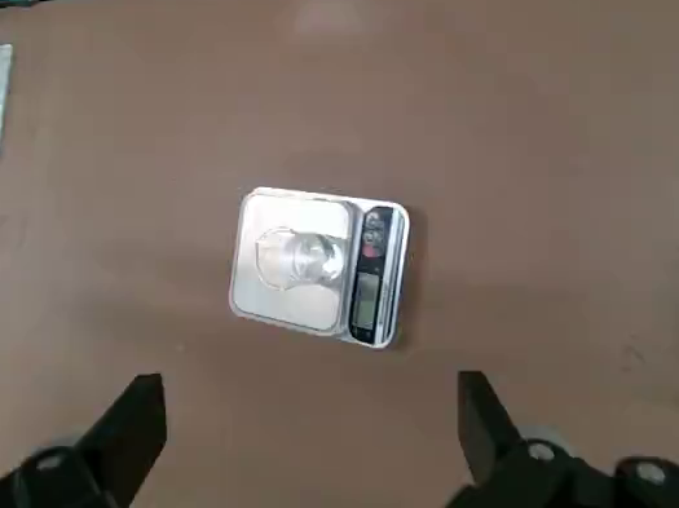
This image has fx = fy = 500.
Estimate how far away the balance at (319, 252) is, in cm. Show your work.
True size ≈ 14.4 cm
Edges: (310, 332), (327, 195)
Size in the image = √((327 - 310)² + (332 - 195)²) = 138 px
Depth = focal length · true size / size in the image = 500 · 14.4 / 138 = 52.2 cm
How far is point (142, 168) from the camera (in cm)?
72.3
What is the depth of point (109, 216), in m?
0.747
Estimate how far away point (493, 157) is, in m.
0.486
